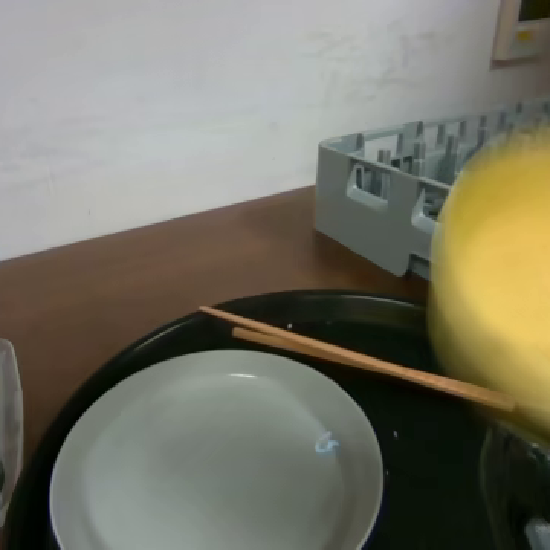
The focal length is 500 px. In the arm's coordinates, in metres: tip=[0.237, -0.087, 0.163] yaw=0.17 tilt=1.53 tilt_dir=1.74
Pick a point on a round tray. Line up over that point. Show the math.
Round tray: pixel (431, 428)
Where the gripper would land: below the picture
Offset right in the picture: about 0.112 m
Offset up in the picture: about 0.166 m
Picture right, in the arm's axes = (cos(yaw), sin(yaw)) = (cos(0.17), sin(0.17)) = (0.986, 0.169)
Picture up, in the arm's axes = (-sin(yaw), cos(yaw)) = (-0.169, 0.986)
Move = offset right * picture right + offset up * picture up = 0.112 * (0.986, 0.169) + 0.166 * (-0.169, 0.986) = (0.082, 0.183) m
Target = tip + move = (0.237, -0.087) + (0.082, 0.183) = (0.319, 0.096) m
Length of the move = sqrt(0.082^2 + 0.183^2) = 0.201 m
Already lined up (within 0.02 m)? 0.201 >= 0.02, so no
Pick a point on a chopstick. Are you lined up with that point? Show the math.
Chopstick: pixel (268, 336)
Where the gripper would land: below the picture
Offset right in the picture: about 0.010 m
Offset up in the picture: about 0.256 m
Picture right, in the arm's axes = (cos(yaw), sin(yaw)) = (cos(0.17), sin(0.17)) = (0.986, 0.169)
Picture up, in the arm's axes = (-sin(yaw), cos(yaw)) = (-0.169, 0.986)
Move = offset right * picture right + offset up * picture up = 0.010 * (0.986, 0.169) + 0.256 * (-0.169, 0.986) = (-0.033, 0.254) m
Target = tip + move = (0.237, -0.087) + (-0.033, 0.254) = (0.204, 0.167) m
Length of the move = sqrt((-0.033)^2 + 0.254^2) = 0.256 m
Lined up (within 0.02 m)? 0.256 >= 0.02, so no
